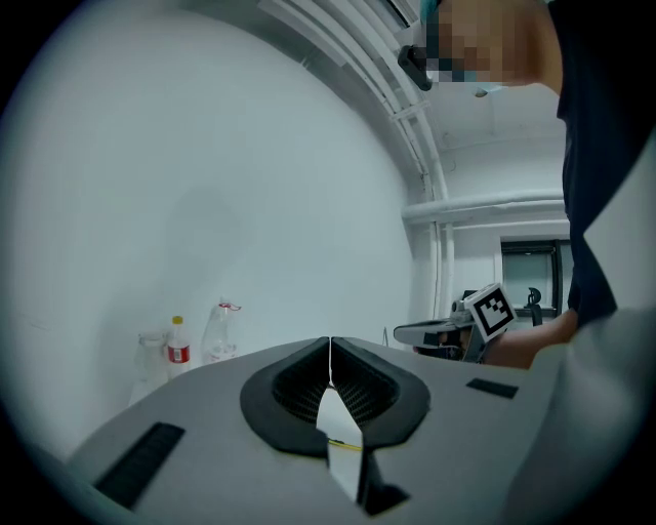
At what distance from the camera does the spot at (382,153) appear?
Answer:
1558 millimeters
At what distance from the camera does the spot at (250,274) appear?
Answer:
536 millimeters
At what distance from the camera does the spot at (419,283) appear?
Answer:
2031 millimeters
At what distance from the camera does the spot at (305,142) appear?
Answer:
739 millimeters
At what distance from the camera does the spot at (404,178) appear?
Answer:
2098 millimeters
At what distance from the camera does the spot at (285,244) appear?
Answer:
650 millimeters
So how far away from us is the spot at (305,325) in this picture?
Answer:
712 millimeters
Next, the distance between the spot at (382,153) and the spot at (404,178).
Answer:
756 millimeters
